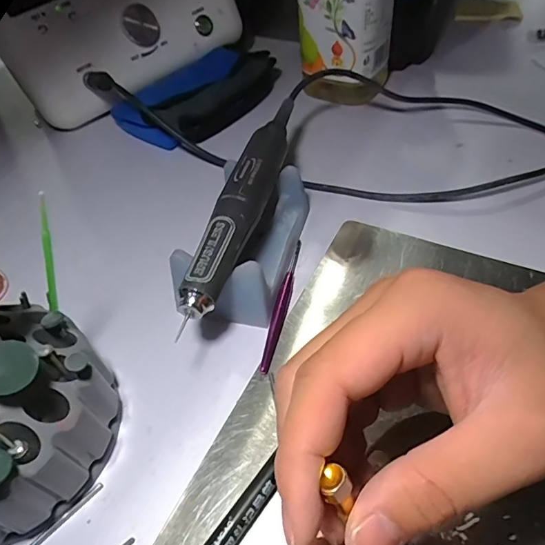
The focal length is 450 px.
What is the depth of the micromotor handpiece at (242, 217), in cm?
27.3
